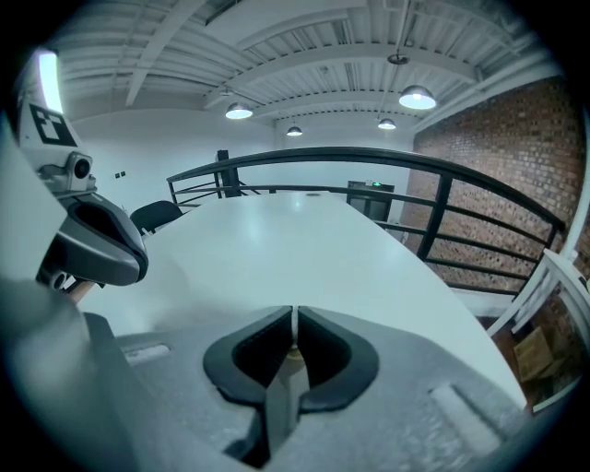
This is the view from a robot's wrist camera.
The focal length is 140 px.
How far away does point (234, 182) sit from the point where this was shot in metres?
Approx. 1.04 m.
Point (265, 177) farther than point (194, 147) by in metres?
Approx. 2.46 m.
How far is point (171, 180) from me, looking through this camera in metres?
Approx. 1.39 m.
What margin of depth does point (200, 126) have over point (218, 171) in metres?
Approx. 1.45 m.
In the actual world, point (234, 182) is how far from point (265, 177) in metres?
Approx. 4.44 m.
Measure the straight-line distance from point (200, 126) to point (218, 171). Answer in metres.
Approx. 3.05 m.
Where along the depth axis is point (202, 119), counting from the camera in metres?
Approx. 2.46 m.
